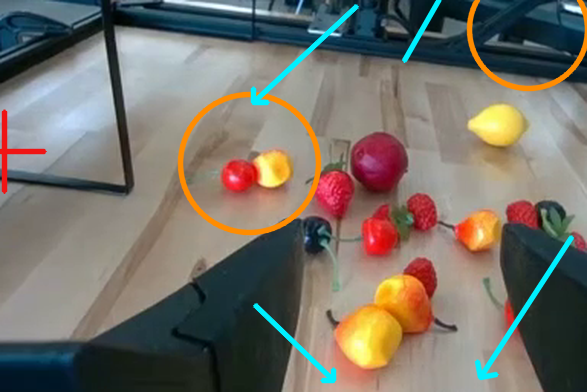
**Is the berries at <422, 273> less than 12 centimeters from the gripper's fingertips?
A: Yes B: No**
B

